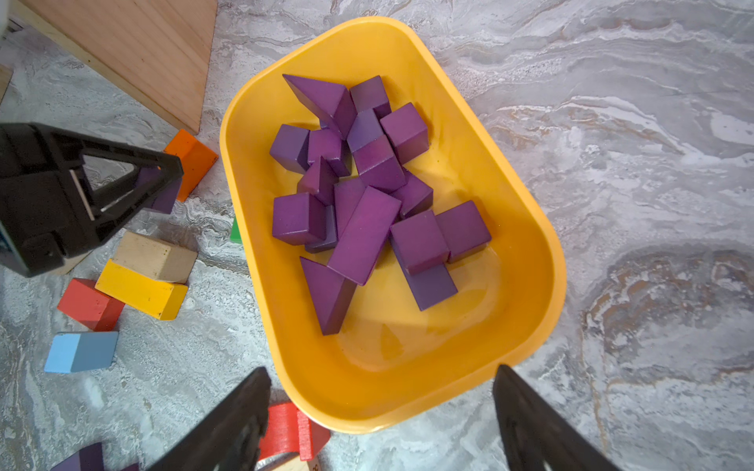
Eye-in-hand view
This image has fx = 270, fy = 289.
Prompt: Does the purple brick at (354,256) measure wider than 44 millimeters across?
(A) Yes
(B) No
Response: B

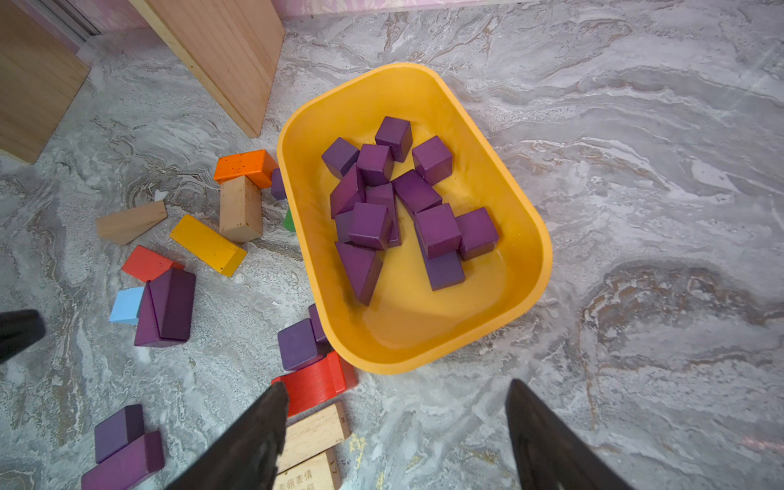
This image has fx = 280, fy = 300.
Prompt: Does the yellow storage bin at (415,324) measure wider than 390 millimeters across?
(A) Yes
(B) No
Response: B

